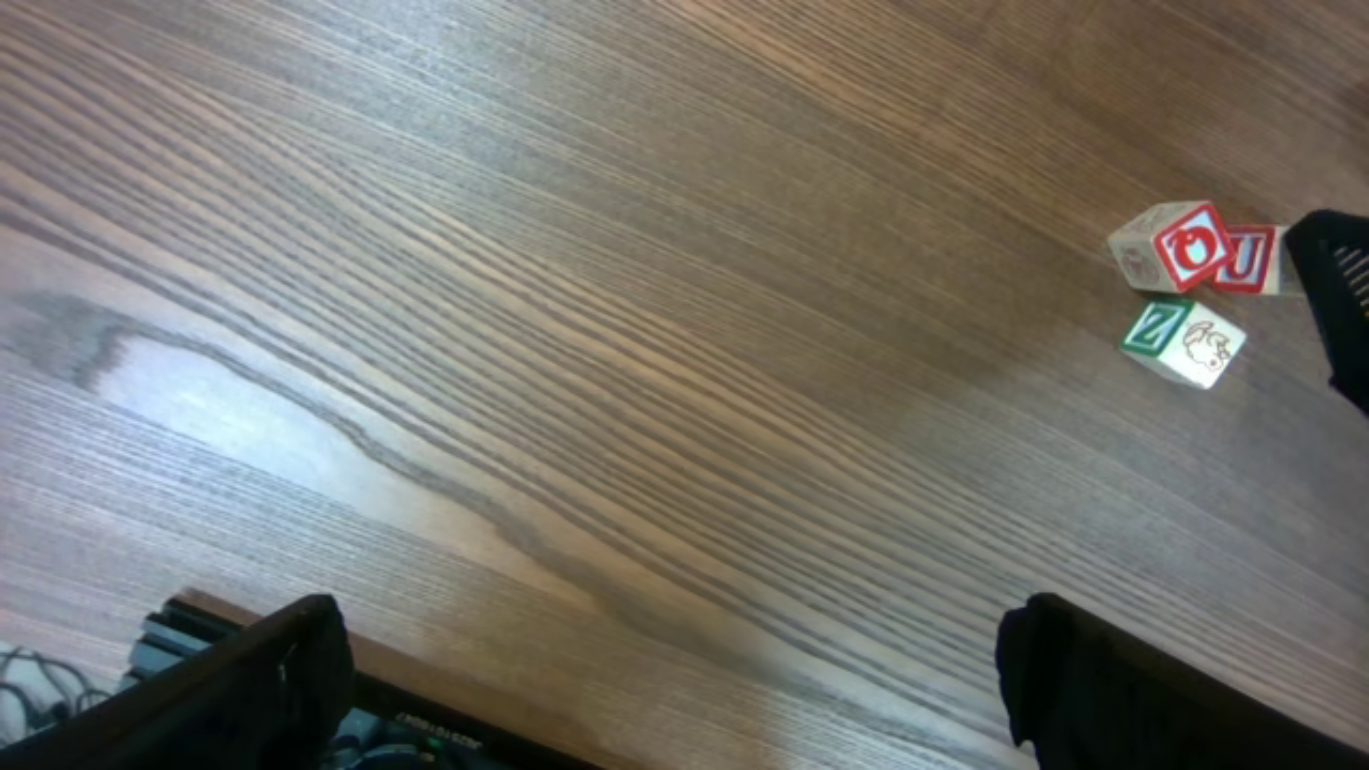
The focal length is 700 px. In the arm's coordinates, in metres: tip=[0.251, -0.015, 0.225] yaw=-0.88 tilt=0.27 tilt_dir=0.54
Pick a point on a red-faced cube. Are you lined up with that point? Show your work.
Red-faced cube: pixel (1171, 247)
Going straight down, the gripper lands at: (665, 363)
Error right in the image ≈ 0.219 m
Error up in the image ≈ 0.056 m
Image right, in the arm's axes = (cos(yaw), sin(yaw)) = (cos(-0.88), sin(-0.88)) = (0.637, -0.771)
Image up, in the arm's axes = (-sin(yaw), cos(yaw)) = (0.771, 0.637)
Move = error right × image right + error up × image up = 0.219 × (0.637, -0.771) + 0.056 × (0.771, 0.637) = (0.183, -0.133) m
Target = tip + move = (0.251, -0.015) + (0.183, -0.133) = (0.434, -0.148) m
Length of the move = √(0.183² + (-0.133)²) = 0.226 m
Lined up (within 0.02 m)? 0.226 ≥ 0.02, so no
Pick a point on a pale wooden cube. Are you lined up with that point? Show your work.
Pale wooden cube: pixel (1186, 341)
Going straight down, the gripper lands at: (665, 363)
Error right in the image ≈ 0.232 m
Error up in the image ≈ 0.015 m
Image right, in the arm's axes = (cos(yaw), sin(yaw)) = (cos(-0.88), sin(-0.88)) = (0.637, -0.771)
Image up, in the arm's axes = (-sin(yaw), cos(yaw)) = (0.771, 0.637)
Move = error right × image right + error up × image up = 0.232 × (0.637, -0.771) + 0.015 × (0.771, 0.637) = (0.159, -0.169) m
Target = tip + move = (0.251, -0.015) + (0.159, -0.169) = (0.410, -0.184) m
Length of the move = √(0.159² + (-0.169)²) = 0.232 m
Lined up (within 0.02 m)? 0.232 ≥ 0.02, so no
